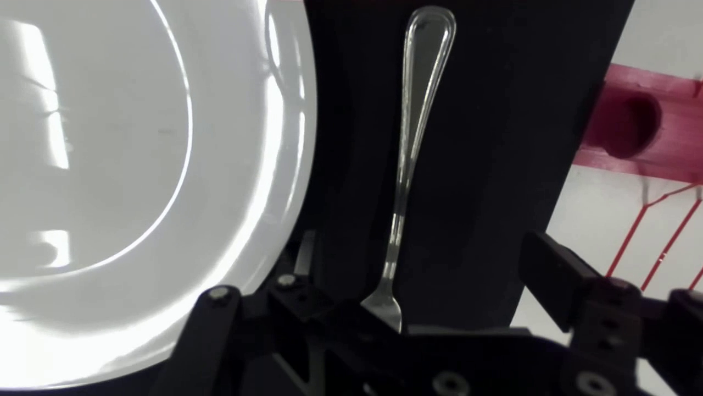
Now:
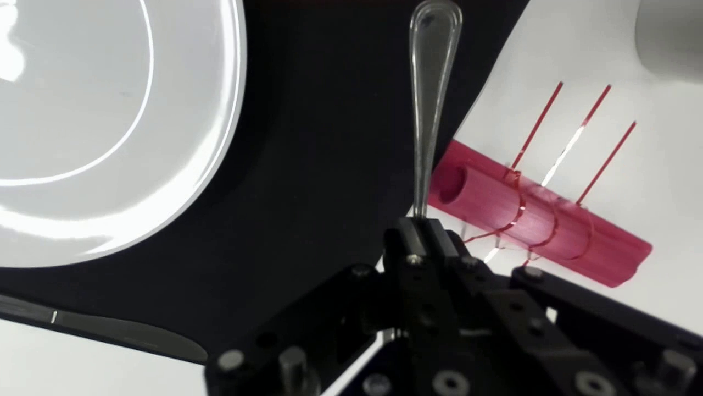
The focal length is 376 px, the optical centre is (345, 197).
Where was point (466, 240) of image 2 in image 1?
[652, 201]
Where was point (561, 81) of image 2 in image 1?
out of view
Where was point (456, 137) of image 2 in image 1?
[614, 59]
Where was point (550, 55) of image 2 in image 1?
out of view
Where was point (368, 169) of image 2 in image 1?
[497, 140]
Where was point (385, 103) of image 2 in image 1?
[506, 39]
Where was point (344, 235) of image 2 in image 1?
[481, 239]
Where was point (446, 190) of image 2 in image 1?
[621, 138]
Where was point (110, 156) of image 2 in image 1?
[168, 216]
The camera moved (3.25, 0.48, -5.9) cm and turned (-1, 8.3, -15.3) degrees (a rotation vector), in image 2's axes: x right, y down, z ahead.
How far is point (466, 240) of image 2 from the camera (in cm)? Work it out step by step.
Match in image 1: (652, 201)
Lens distortion: small
Corrected for the turn = (652, 201) rotated by (1, -8.3, 15.3) degrees = (561, 261)
Parallax in x = 561 - 466 = 95 px
Pixels from centre = 561 - 345 = 216 px
Depth = (focal length * move right - pixels from centre * move ahead) / parallax = (376 * 3.25 - 216 * (-5.9)) / 95 = (1222 - (-1274.4)) / 95 = 2496.4 / 95 = 26.3 cm
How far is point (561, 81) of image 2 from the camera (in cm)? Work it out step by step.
Match in image 1: out of view, so can't triangulate
Depth by eye: about 22.3 cm
